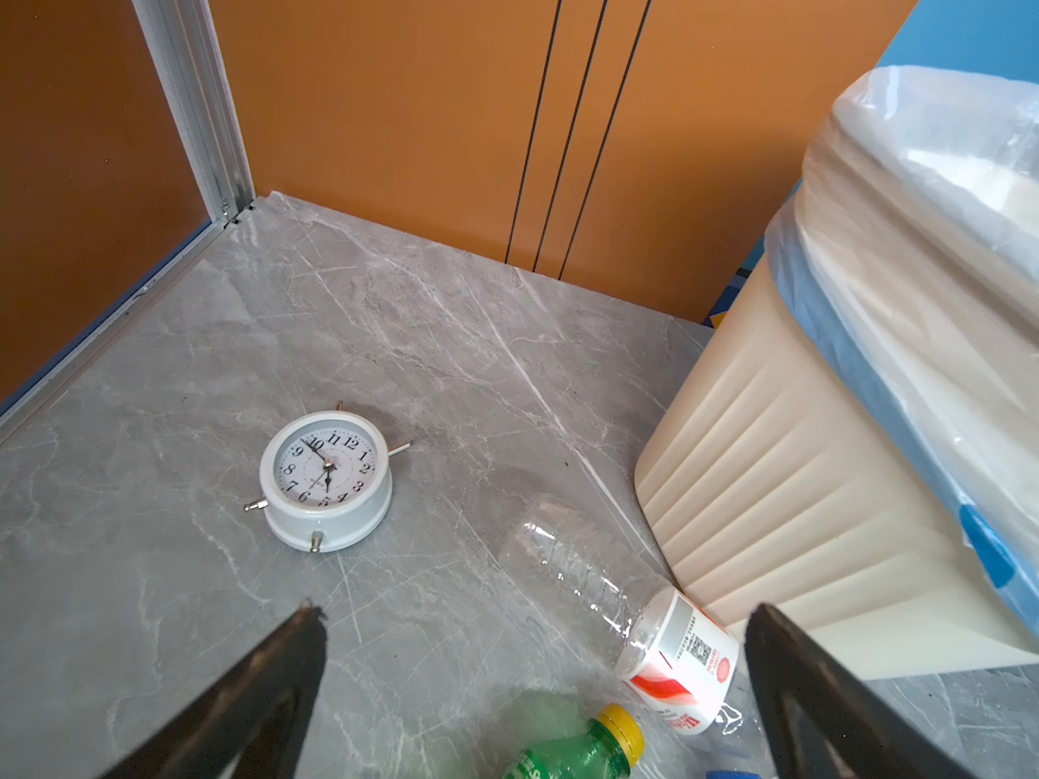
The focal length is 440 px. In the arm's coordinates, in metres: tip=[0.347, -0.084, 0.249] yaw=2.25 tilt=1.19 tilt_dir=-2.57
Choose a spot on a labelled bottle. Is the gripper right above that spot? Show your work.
Labelled bottle: at (615, 607)
Where the gripper would land: (434, 733)
Error right in the image ≈ 0.101 m
Error up in the image ≈ 0.056 m
Image right, in the arm's axes = (cos(yaw), sin(yaw)) = (cos(2.25), sin(2.25)) = (-0.628, 0.778)
Image up, in the arm's axes = (-sin(yaw), cos(yaw)) = (-0.778, -0.628)
Move = error right × image right + error up × image up = 0.101 × (-0.628, 0.778) + 0.056 × (-0.778, -0.628) = (-0.107, 0.043) m
Target = tip + move = (0.347, -0.084) + (-0.107, 0.043) = (0.240, -0.041) m
Distance to move = √((-0.107)² + 0.043²) = 0.115 m
Lined up (within 0.02 m)? 0.115 ≥ 0.02, so no
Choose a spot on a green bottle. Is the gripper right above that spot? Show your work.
Green bottle: at (602, 753)
Where the gripper would land: (434, 733)
Error right in the image ≈ 0.094 m
Error up in the image ≈ -0.011 m
Image right, in the arm's axes = (cos(yaw), sin(yaw)) = (cos(2.25), sin(2.25)) = (-0.628, 0.778)
Image up, in the arm's axes = (-sin(yaw), cos(yaw)) = (-0.778, -0.628)
Move = error right × image right + error up × image up = 0.094 × (-0.628, 0.778) + (-0.011) × (-0.778, -0.628) = (-0.050, 0.080) m
Target = tip + move = (0.347, -0.084) + (-0.050, 0.080) = (0.297, -0.004) m
Distance to move = √((-0.050)² + 0.080²) = 0.094 m
Lined up (within 0.02 m)? 0.094 ≥ 0.02, so no
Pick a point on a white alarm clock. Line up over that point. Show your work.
White alarm clock: at (325, 477)
Where the gripper would land: (434, 733)
Error right in the image ≈ -0.096 m
Error up in the image ≈ 0.131 m
Image right, in the arm's axes = (cos(yaw), sin(yaw)) = (cos(2.25), sin(2.25)) = (-0.628, 0.778)
Image up, in the arm's axes = (-sin(yaw), cos(yaw)) = (-0.778, -0.628)
Move = error right × image right + error up × image up = -0.096 × (-0.628, 0.778) + 0.131 × (-0.778, -0.628) = (-0.042, -0.157) m
Target = tip + move = (0.347, -0.084) + (-0.042, -0.157) = (0.305, -0.241) m
Distance to move = √((-0.042)² + (-0.157)²) = 0.163 m
Lined up before the move (within 0.02 m)? 0.163 ≥ 0.02, so no
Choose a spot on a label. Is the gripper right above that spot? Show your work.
Label: at (680, 683)
Where the gripper would land: (434, 733)
Error right in the image ≈ 0.137 m
Error up in the image ≈ 0.019 m
Image right, in the arm's axes = (cos(yaw), sin(yaw)) = (cos(2.25), sin(2.25)) = (-0.628, 0.778)
Image up, in the arm's axes = (-sin(yaw), cos(yaw)) = (-0.778, -0.628)
Move = error right × image right + error up × image up = 0.137 × (-0.628, 0.778) + 0.019 × (-0.778, -0.628) = (-0.101, 0.095) m
Target = tip + move = (0.347, -0.084) + (-0.101, 0.095) = (0.246, 0.011) m
Distance to move = √((-0.101)² + 0.095²) = 0.139 m
Lined up (within 0.02 m)? 0.139 ≥ 0.02, so no
